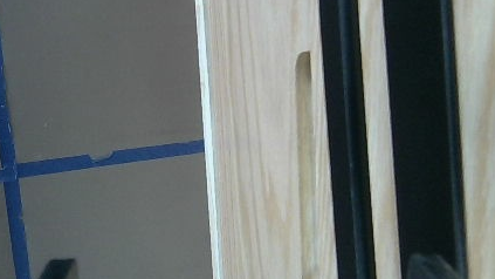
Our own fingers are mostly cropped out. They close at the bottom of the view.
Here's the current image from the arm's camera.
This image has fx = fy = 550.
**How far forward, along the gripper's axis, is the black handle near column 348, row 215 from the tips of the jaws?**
0.6 in

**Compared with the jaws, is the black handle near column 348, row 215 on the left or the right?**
Right

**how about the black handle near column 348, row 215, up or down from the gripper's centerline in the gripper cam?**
Up

